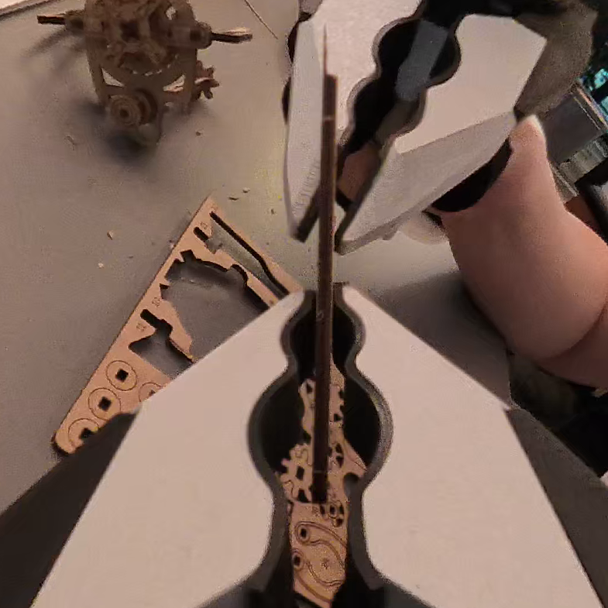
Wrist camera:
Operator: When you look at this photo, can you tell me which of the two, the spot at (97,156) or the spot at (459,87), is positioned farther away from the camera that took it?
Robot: It would be the spot at (97,156).
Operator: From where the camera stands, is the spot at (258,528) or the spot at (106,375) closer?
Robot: The spot at (258,528), it seems.
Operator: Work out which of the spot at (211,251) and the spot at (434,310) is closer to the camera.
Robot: The spot at (211,251) is closer to the camera.
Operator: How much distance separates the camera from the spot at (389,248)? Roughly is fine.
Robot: Roughly 38 cm.
